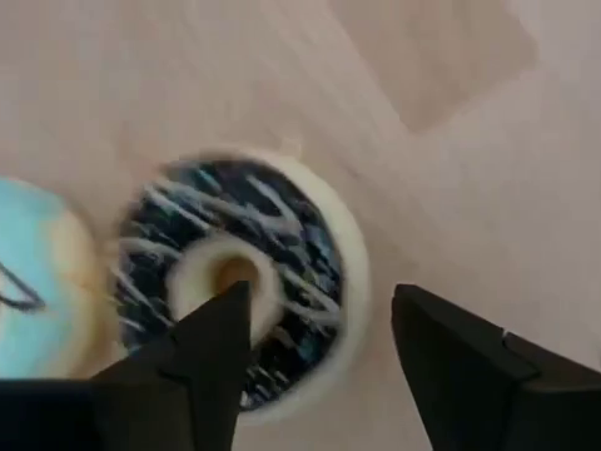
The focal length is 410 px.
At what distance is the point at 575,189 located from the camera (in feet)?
0.431

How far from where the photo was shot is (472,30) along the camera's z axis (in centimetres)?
13.8

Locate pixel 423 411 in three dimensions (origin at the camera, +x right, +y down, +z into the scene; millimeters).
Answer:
(27, 41, 89)

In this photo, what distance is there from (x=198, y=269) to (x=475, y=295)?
88 millimetres

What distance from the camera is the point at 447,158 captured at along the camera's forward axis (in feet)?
0.447

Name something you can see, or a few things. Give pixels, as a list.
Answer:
- chocolate-glazed white-striped ring doughnut (242, 276)

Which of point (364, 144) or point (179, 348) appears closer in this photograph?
point (179, 348)

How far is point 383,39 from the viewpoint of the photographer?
5.56 inches

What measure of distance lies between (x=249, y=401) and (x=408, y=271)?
0.065 m

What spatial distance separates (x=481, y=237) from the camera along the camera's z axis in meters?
0.134

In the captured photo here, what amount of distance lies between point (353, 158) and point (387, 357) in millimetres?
68

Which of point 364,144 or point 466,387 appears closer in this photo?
point 466,387

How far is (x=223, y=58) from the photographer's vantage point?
0.148 meters

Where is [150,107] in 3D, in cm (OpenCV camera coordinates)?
(-5.7, -4.5, 15.0)

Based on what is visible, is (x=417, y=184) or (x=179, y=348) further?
(x=417, y=184)

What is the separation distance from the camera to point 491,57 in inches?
5.38

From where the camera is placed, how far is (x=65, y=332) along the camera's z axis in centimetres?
12.1
